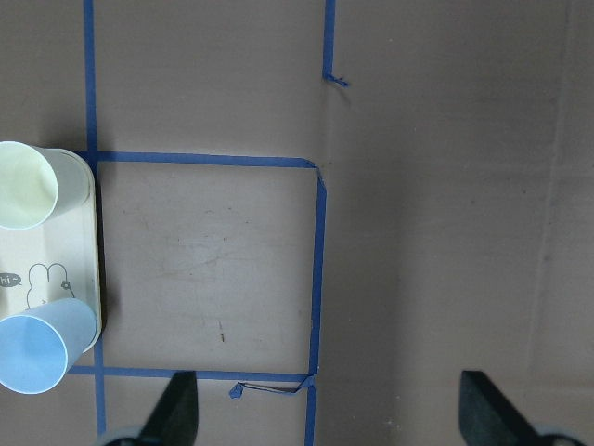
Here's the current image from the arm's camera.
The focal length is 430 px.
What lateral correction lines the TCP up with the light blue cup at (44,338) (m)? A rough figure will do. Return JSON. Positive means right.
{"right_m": -0.29}
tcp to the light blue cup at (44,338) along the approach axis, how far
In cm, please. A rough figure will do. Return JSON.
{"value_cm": 28}
